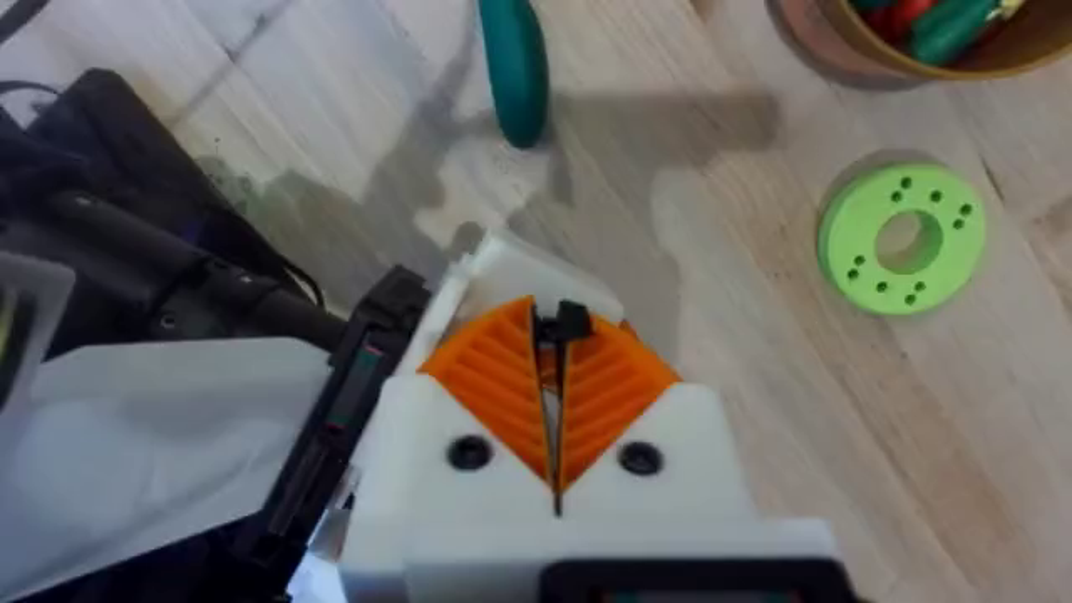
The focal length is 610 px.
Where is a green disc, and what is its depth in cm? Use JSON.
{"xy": [898, 285], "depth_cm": 35.5}
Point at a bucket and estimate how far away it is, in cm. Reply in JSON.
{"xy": [840, 44], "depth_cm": 28.1}
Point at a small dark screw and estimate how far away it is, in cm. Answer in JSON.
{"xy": [639, 458], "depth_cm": 13.7}
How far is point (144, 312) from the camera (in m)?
0.189
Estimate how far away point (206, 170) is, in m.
0.370
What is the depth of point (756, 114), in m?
0.351
